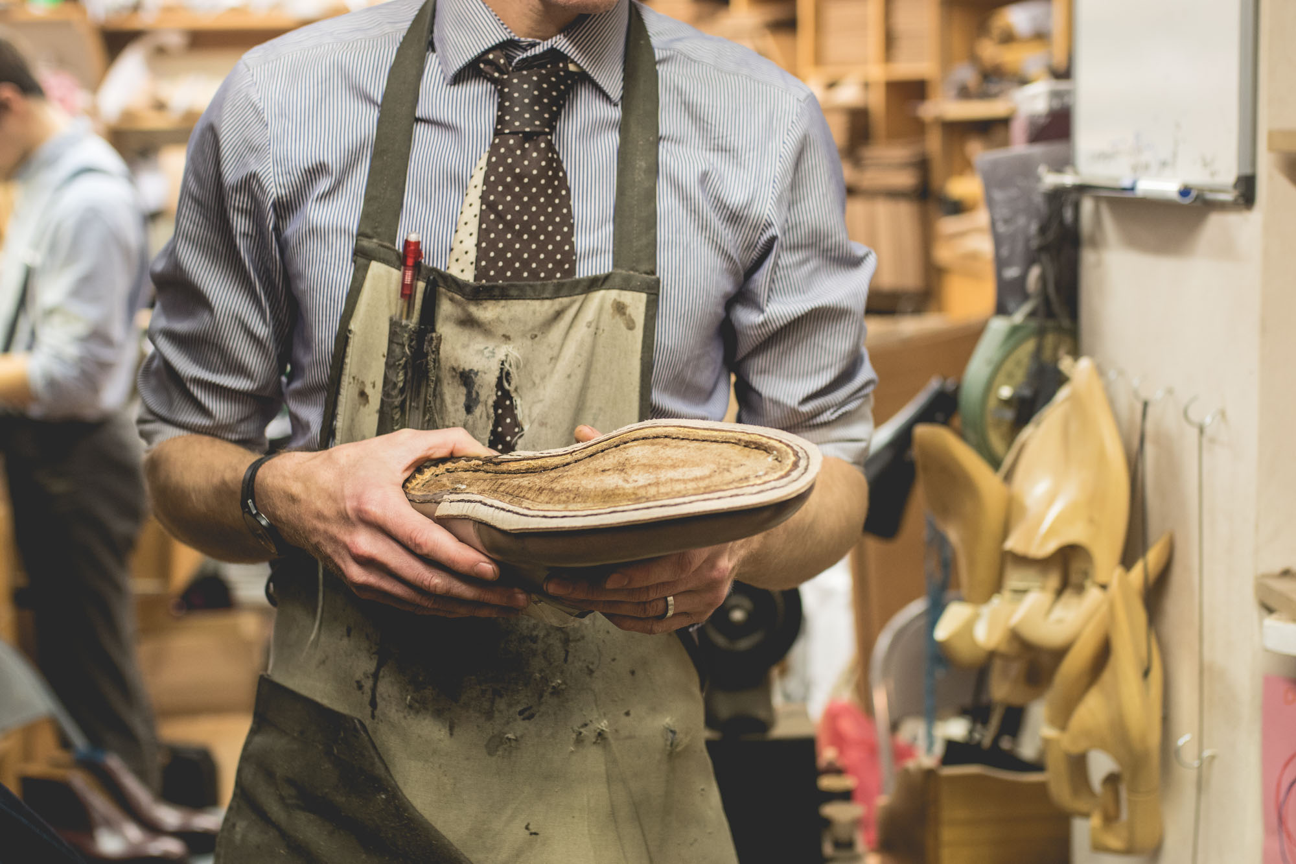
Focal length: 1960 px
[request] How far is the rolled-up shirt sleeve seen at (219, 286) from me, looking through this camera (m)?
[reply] 1.531 m.
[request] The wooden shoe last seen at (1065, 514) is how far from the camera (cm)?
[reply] 182.7 cm.
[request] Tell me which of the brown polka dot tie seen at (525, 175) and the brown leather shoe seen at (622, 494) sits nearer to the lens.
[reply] The brown leather shoe.
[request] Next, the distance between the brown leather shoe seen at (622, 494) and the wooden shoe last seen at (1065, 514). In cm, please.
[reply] 74.0 cm.
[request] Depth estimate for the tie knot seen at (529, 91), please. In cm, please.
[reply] 153.8 cm.
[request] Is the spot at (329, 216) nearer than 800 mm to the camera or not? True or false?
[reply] False.
